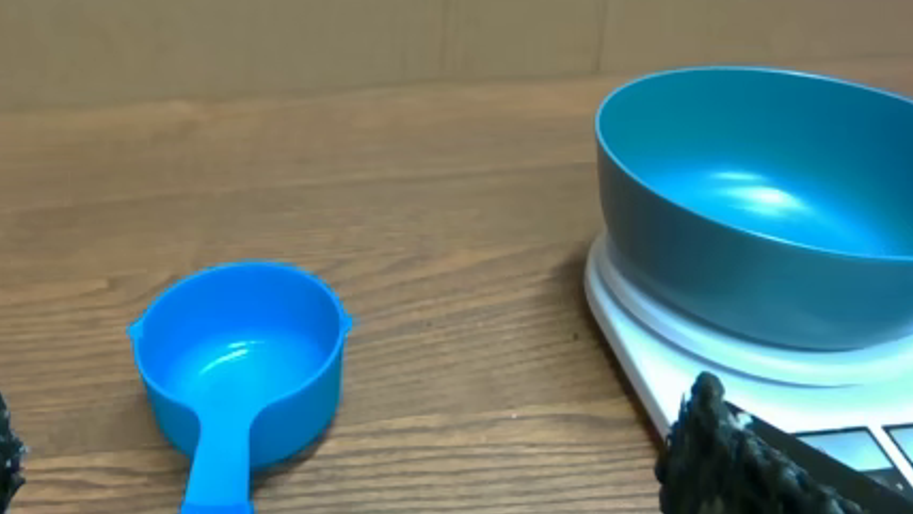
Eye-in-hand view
### With respect to the blue scoop at [239, 331], is the blue bowl at [818, 212] on the right or the left as seen in the photo? Answer in JSON.
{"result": "right"}

### Pretend the robot grabs the white scale at [909, 406] and brings it to the blue scoop at [239, 331]. Does the gripper carry it left or right in the frame? Answer in JSON.
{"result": "left"}

### In image coordinates, must the blue scoop at [239, 331] move up or down to reach the blue bowl at [818, 212]? Answer in JSON.
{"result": "up"}

### On the screen, to get to the white scale at [909, 406], which vertical direction does the blue bowl at [818, 212] need to take? Answer in JSON.
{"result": "down"}

